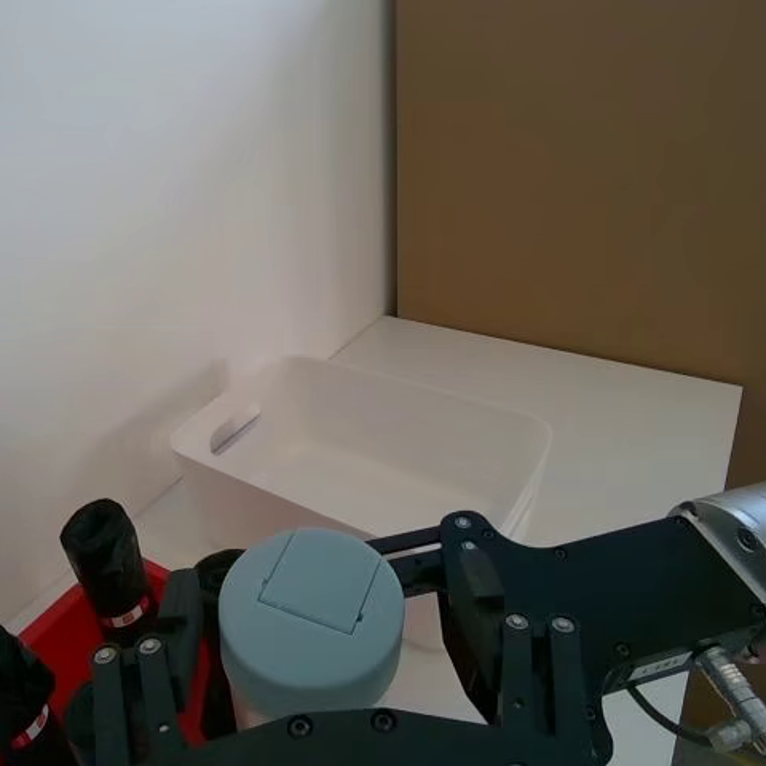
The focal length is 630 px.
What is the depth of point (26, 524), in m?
0.544
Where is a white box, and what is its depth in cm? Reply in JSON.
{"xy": [316, 442], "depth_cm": 71.1}
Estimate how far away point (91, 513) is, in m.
0.416
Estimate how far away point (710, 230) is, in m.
0.720
